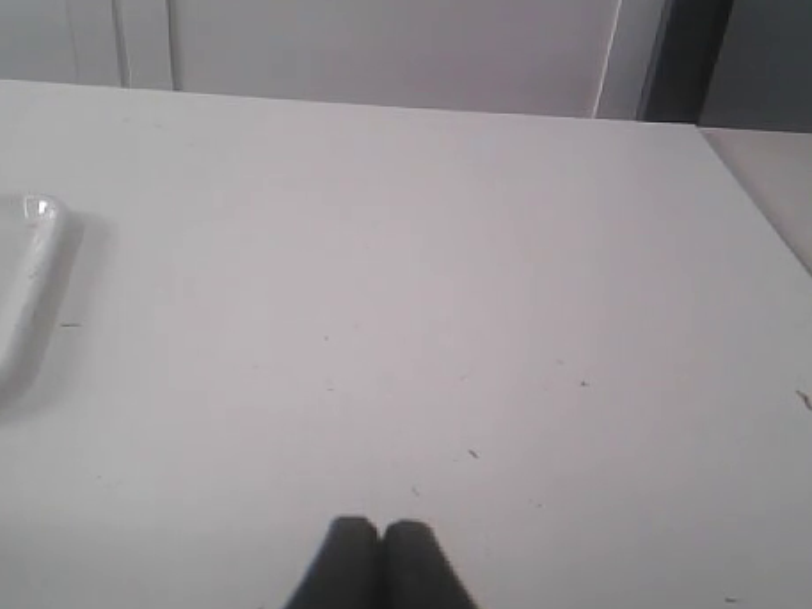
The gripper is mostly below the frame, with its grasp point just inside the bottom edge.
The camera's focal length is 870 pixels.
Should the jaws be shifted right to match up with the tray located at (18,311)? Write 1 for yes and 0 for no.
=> 0
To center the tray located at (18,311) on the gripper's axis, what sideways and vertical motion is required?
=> 6.7 inches to the left, 2.3 inches down.
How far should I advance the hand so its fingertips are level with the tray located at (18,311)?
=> Approx. 12.1 inches.
